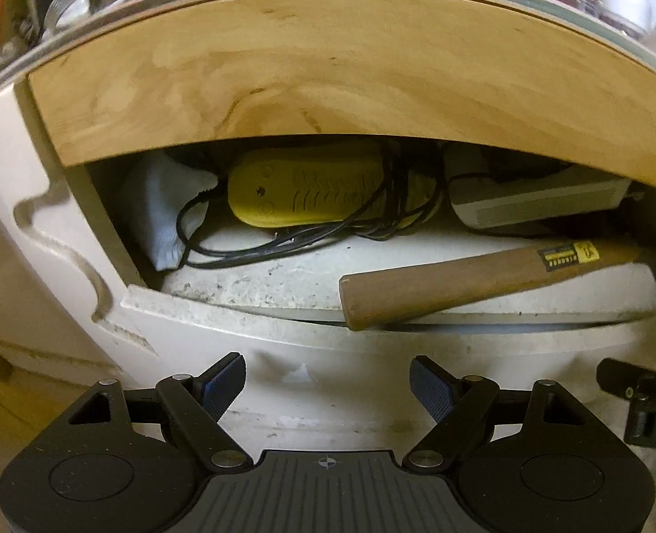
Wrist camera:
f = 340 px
Query: How far from the camera would you say the spot at (141, 401) is?
Result: I'd say 8.2 centimeters.
Query: How much is the distance from the spot at (137, 183) to the spot at (141, 401)?
Result: I'd say 15.6 centimeters.
Query: Quick check: how far is the spot at (227, 317) from the spot at (268, 431)?
Result: They're about 20.9 centimeters apart.
Query: Work out how far the spot at (526, 351) is from the spot at (110, 399).
Result: Around 20.5 centimeters, point to point.
Query: Find the depth of the spot at (461, 204).
Result: About 21.5 centimeters.
Query: Need the closer of the spot at (227, 317) and the spot at (110, 399) to the camera.
Result: The spot at (110, 399) is closest.
